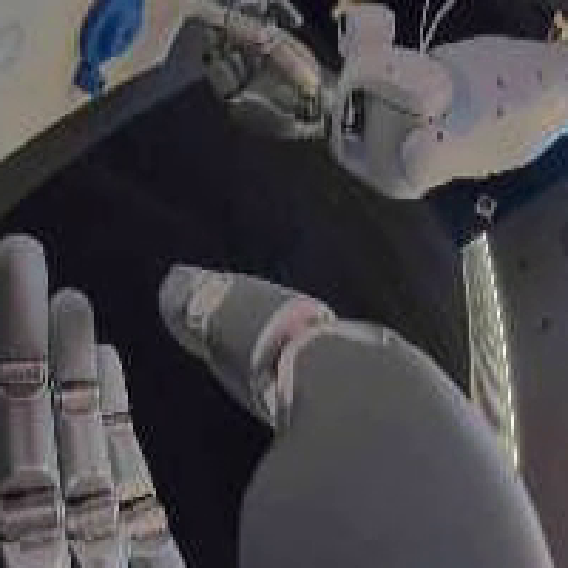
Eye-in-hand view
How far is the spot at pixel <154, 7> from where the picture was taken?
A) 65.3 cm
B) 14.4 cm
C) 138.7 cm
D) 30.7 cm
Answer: D
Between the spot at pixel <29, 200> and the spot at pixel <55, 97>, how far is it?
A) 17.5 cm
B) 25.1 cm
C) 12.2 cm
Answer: C
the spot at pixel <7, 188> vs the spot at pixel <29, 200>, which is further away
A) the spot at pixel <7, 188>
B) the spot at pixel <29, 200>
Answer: B
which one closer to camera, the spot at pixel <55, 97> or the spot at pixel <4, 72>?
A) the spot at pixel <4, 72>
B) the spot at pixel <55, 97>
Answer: A
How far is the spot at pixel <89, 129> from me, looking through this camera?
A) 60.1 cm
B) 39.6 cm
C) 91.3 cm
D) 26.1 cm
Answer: B
